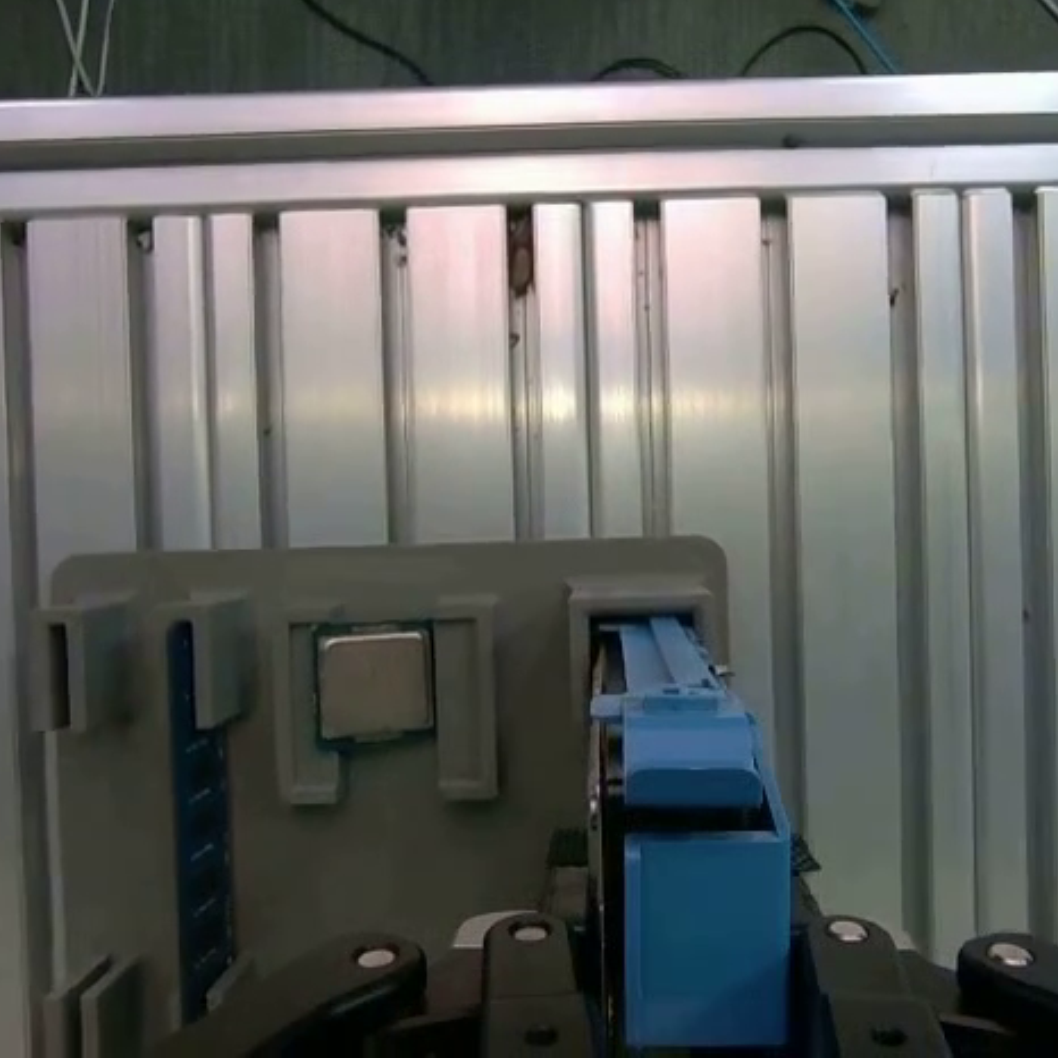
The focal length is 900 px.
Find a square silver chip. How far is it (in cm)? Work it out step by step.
Pixel: (373, 677)
Endpoints: (319, 688), (430, 682)
Span in pixels = √((430 − 319)² + (688 − 682)²) = 111 px
Physical span ≈ 3.2 cm
Distance from the camera = focal length × physical span ÷ span in pixels = 900 × 3.2 ÷ 111 = 25.9 cm
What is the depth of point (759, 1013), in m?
0.11
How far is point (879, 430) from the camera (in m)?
0.28
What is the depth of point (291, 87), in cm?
111.8
